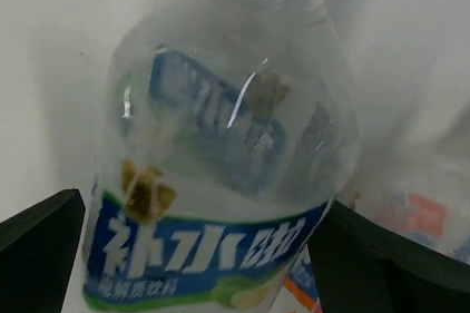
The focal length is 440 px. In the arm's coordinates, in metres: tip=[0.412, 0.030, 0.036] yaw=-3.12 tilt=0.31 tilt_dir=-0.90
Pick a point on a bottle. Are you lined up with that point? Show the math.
Bottle: at (231, 131)
Spot straight below the gripper: (189, 200)
Error right in the picture ~ 0.016 m
Error up in the picture ~ 0.046 m
Picture right, in the arm's axes = (cos(yaw), sin(yaw)) = (cos(-3.12), sin(-3.12)) = (-1.000, -0.022)
Picture up, in the arm's axes = (-sin(yaw), cos(yaw)) = (0.022, -1.000)
Move = error right * picture right + error up * picture up = 0.016 * (-1.000, -0.022) + 0.046 * (0.022, -1.000) = (-0.015, -0.046) m
Target = tip + move = (0.412, 0.030) + (-0.015, -0.046) = (0.397, -0.016) m
Length of the move = sqrt((-0.015)**2 + (-0.046)**2) = 0.048 m
Lined up (within 0.02 m)? 0.048 >= 0.02, so no
